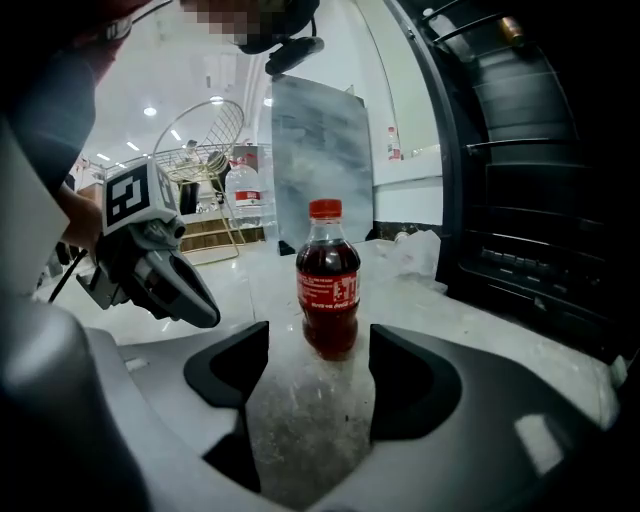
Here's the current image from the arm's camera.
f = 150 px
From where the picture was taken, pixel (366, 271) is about 382 mm away.
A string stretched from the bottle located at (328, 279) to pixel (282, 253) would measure 502 mm.
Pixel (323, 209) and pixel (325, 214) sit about 5 mm from each other.
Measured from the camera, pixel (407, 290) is 264 mm away.
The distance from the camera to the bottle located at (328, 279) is 118 mm.
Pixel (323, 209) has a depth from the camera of 127 mm.
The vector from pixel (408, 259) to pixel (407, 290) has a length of 67 mm.
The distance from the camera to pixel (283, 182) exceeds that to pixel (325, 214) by 427 mm.
